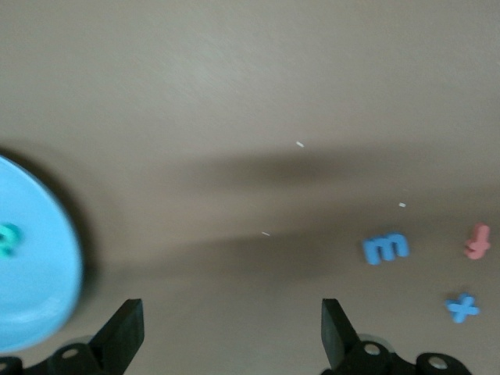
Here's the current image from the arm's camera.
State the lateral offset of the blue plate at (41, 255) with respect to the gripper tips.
18.5 centimetres left
